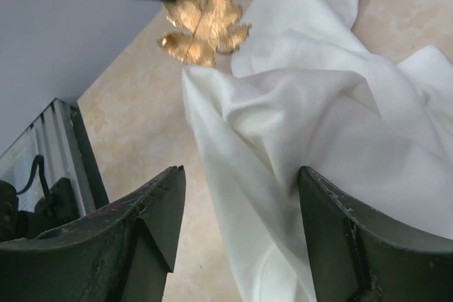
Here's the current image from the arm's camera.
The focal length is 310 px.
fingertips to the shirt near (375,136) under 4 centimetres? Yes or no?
No.
